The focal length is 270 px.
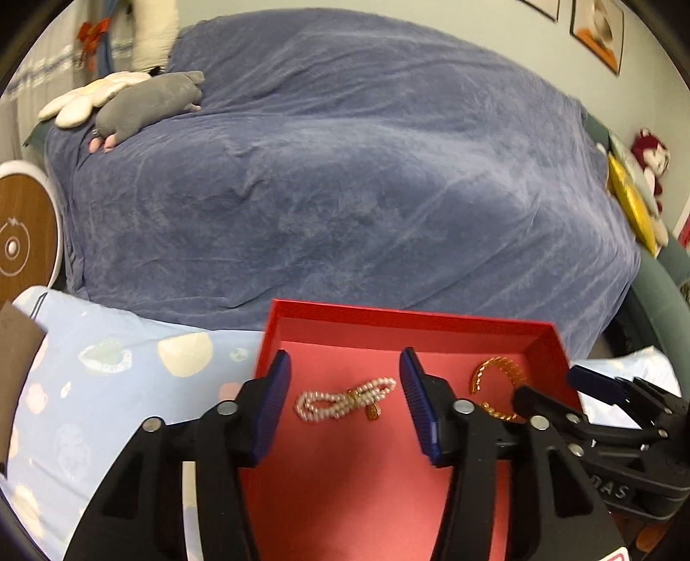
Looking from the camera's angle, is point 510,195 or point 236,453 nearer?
point 236,453

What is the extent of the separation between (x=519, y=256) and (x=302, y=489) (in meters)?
0.689

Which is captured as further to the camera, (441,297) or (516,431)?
(441,297)

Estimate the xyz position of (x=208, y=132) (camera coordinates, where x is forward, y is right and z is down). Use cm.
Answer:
(53.0, -35.3, -40.2)

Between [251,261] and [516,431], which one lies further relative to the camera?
[251,261]

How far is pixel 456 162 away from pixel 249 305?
2.161 feet

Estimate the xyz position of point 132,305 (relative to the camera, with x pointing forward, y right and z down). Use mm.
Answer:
(669, -702, 52)

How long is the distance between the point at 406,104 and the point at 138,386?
0.947 meters

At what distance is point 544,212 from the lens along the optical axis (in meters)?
0.550

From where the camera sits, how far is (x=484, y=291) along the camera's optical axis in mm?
628

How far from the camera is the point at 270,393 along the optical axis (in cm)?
8.9

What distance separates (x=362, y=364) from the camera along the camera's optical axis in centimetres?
20.0

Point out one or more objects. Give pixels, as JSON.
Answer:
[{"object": "white pearl bracelet", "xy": [345, 398]}]

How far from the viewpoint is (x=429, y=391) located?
0.087 meters

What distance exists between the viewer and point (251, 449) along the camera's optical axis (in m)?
0.062

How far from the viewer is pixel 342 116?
694 mm

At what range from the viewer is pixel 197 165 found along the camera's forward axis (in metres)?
0.494

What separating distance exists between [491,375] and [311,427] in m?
0.158
